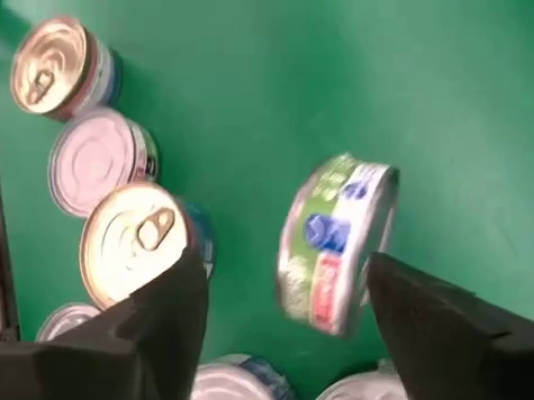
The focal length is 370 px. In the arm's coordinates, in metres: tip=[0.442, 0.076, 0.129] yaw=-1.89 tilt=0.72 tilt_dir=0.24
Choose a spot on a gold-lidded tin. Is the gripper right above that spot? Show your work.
Gold-lidded tin: pixel (137, 234)
Where the gripper would land: (360, 279)
Gap right in the image: about -0.128 m
Gap up in the image: about 0.028 m
Image right, in the arm's axes = (cos(yaw), sin(yaw)) = (cos(-1.89), sin(-1.89)) = (-0.314, -0.949)
Image up, in the arm's axes = (-sin(yaw), cos(yaw)) = (0.949, -0.314)
Move = gap right * image right + gap up * image up = -0.128 * (-0.314, -0.949) + 0.028 * (0.949, -0.314) = (0.067, 0.113) m
Goal = tip + move = (0.442, 0.076) + (0.067, 0.113) = (0.509, 0.189) m
Length of the move = sqrt(0.067^2 + 0.113^2) = 0.131 m
Lined up (within 0.02 m)? 0.131 >= 0.02, so no
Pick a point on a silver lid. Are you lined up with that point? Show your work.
Silver lid: pixel (92, 151)
Where the gripper would land: (360, 279)
Gap right in the image: about -0.184 m
Gap up in the image: about 0.096 m
Image right, in the arm's axes = (cos(yaw), sin(yaw)) = (cos(-1.89), sin(-1.89)) = (-0.314, -0.949)
Image up, in the arm's axes = (-sin(yaw), cos(yaw)) = (0.949, -0.314)
Move = gap right * image right + gap up * image up = -0.184 * (-0.314, -0.949) + 0.096 * (0.949, -0.314) = (0.149, 0.144) m
Goal = tip + move = (0.442, 0.076) + (0.149, 0.144) = (0.591, 0.220) m
Length of the move = sqrt(0.149^2 + 0.144^2) = 0.207 m
Lined up (within 0.02 m)? 0.207 >= 0.02, so no
